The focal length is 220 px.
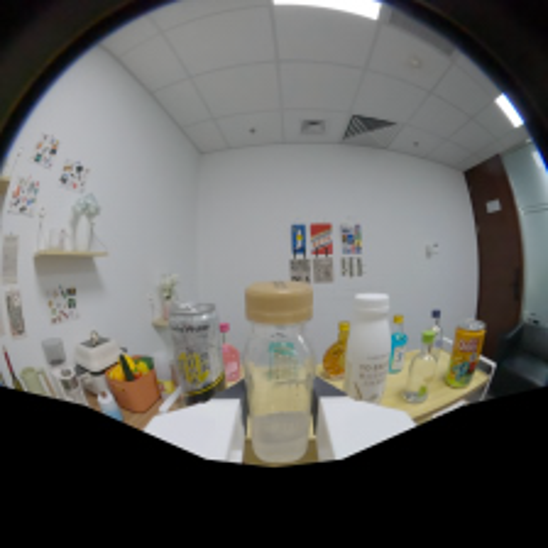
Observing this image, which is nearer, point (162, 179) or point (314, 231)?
point (162, 179)

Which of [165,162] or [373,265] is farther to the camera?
[373,265]

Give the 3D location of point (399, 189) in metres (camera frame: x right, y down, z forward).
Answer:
(1.388, -0.949, 1.921)

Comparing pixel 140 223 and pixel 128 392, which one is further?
pixel 140 223

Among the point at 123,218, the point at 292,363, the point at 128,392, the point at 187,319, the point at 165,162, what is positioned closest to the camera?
the point at 292,363

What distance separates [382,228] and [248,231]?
53.77 inches

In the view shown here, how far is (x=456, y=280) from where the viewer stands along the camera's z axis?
74.88 inches

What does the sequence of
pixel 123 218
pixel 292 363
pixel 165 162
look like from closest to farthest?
1. pixel 292 363
2. pixel 123 218
3. pixel 165 162

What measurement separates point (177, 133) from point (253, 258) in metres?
1.439

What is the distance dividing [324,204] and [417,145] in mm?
1404

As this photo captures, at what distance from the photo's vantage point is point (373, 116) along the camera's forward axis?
1362 millimetres

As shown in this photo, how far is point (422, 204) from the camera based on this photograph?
1906mm

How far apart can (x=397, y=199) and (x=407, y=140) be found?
727 millimetres

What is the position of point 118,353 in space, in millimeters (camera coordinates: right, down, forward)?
(-649, 326, 670)

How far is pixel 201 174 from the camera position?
6.759 ft

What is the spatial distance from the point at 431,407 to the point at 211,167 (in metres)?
2.477

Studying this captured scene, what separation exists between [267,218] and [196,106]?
1.289 m

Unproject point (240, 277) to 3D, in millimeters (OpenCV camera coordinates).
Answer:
(-322, 21, 2060)

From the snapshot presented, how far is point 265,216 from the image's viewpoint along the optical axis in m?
2.028

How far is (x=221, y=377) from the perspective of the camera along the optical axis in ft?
0.693

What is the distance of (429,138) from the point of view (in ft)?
4.638

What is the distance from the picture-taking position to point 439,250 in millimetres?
1907

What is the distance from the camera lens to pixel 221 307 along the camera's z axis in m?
2.084
